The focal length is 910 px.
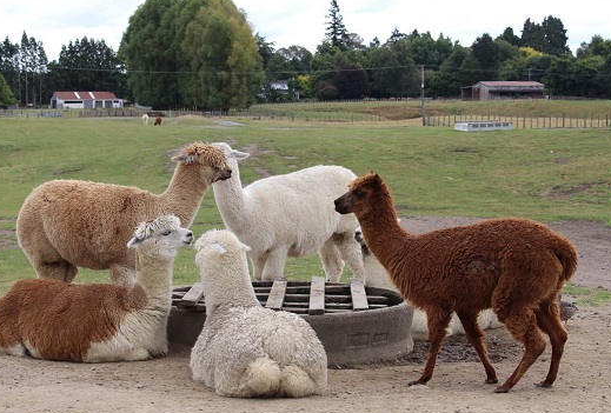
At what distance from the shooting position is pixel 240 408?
6632 mm

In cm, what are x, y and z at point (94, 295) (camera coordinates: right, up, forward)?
(-206, -87, 887)

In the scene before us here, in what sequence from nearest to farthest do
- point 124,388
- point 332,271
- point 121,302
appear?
point 124,388 < point 121,302 < point 332,271

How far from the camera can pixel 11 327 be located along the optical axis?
29.2 feet

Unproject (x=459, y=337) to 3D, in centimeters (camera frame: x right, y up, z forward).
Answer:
(173, -147, 1021)

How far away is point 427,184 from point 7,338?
23156mm

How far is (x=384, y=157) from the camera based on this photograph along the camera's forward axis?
118 ft

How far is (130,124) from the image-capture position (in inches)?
2319

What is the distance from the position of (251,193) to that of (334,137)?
105ft

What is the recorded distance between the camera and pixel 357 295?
9.68m

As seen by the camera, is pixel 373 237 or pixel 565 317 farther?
pixel 565 317

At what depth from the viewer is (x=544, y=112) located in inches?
3063

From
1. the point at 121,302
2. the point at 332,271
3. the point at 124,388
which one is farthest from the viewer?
the point at 332,271

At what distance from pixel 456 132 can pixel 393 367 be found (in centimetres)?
3705

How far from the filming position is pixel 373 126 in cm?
5723

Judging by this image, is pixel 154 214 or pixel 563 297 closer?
pixel 154 214

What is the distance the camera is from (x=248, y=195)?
10.7 meters

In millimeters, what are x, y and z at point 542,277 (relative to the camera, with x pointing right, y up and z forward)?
(1905, -569, 7336)

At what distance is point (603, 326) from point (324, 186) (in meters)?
3.74

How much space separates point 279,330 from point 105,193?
10.9 ft

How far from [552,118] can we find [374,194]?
6068cm

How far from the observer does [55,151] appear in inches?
1703
